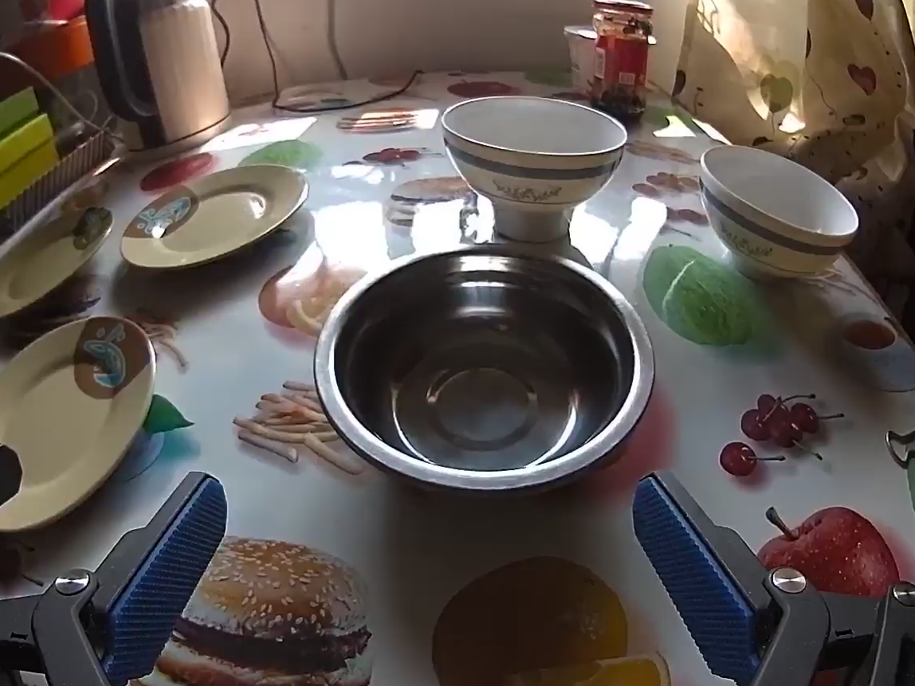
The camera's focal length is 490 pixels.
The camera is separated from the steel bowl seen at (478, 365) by 22.3 centimetres.
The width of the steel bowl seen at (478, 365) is 12.6 centimetres.
